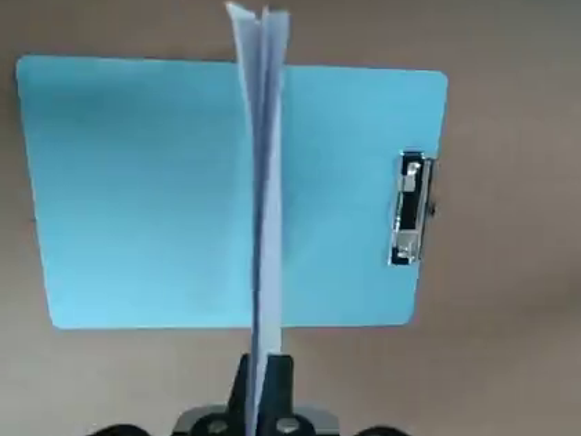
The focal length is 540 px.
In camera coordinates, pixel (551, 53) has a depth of 40.0 cm.
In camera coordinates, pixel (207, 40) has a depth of 37.4 cm.
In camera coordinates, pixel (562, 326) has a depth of 50.2 cm.
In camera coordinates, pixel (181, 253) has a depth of 43.4 cm.
